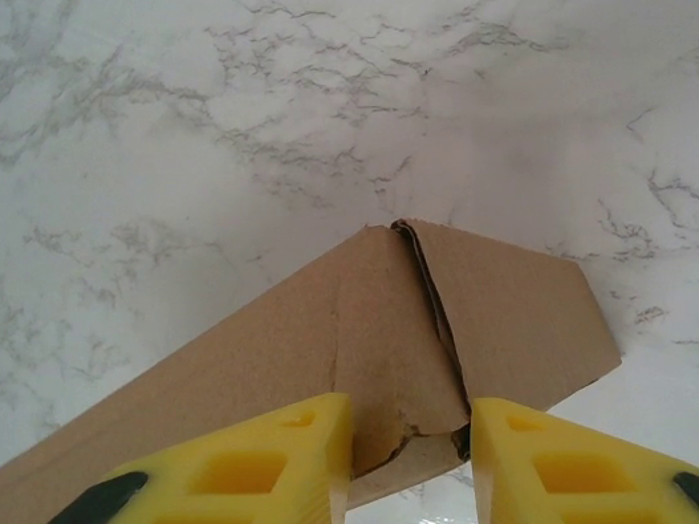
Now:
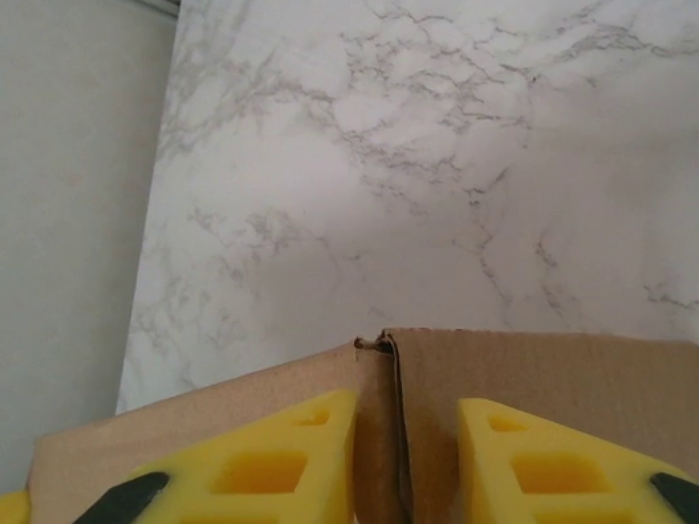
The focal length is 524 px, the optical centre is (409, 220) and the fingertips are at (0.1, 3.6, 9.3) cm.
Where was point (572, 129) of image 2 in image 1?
[467, 116]
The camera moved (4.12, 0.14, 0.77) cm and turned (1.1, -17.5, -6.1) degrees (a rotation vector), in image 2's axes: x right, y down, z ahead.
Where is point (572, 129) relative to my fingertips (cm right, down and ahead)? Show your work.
Match in image 1: (467, 116)
Lens distortion: small
With the camera's turn undone = (467, 116) rotated by (-1.1, 17.5, 6.1) degrees = (651, 134)
Disparity in x = 651 - 572 = 79 px
Pixels from centre = 651 - 409 = 242 px
Depth = (focal length * move right - pixels from centre * move ahead) / disparity = (524 * 4.12 - 242 * 0.77) / 79 = (2158.88 - 186.34) / 79 = 1972.54 / 79 = 25.0 cm
Right of the camera = (x - centre x) * depth / focal length = (572 - 409) * 25.0 / 524 = 7.8 cm
Down from the camera = (y - centre y) * depth / focal length = (129 - 220) * 25.0 / 524 = -4.3 cm
From the fingertips = (right, down, depth) - fingertips = (7.8, -4.3, 25.0) - (0.1, 3.6, 9.3) = (7.7, -7.9, 15.7) cm
Is that point where the fingertips would close? no
